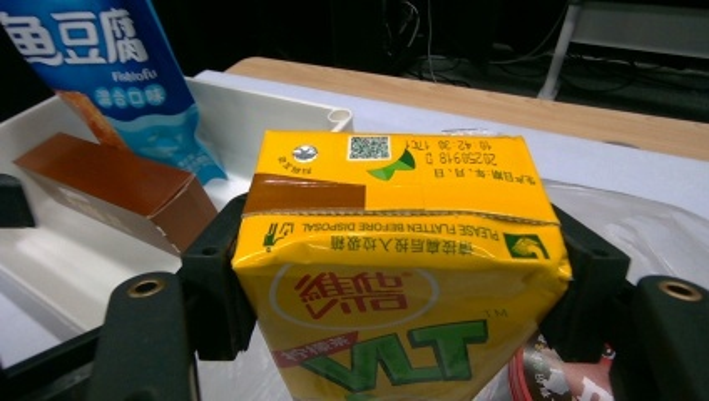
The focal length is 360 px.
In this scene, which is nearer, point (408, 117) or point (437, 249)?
point (437, 249)

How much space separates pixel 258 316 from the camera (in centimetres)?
7.9

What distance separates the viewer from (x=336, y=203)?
0.243 feet

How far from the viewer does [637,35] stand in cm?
126.6

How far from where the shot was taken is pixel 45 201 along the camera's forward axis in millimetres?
352

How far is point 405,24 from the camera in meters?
1.751

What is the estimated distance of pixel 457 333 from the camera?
0.264 ft

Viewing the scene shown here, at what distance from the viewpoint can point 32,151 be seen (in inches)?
13.13

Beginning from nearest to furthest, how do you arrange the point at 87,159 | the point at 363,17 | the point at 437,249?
1. the point at 437,249
2. the point at 87,159
3. the point at 363,17

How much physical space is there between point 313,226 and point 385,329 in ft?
0.097

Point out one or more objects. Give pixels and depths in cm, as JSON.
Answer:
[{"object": "yellow carton", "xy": [393, 269], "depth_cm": 6.7}]

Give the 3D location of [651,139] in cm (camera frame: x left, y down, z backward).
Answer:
(-29.7, -6.1, -36.0)

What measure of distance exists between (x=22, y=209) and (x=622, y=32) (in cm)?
168.1

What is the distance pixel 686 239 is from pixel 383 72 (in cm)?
159.9

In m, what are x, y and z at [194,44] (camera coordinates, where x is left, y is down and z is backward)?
(0.524, -0.515, -1.192)

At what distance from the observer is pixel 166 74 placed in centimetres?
27.5

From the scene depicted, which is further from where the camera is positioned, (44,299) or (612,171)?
(612,171)

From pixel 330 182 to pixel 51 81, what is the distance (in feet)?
1.097
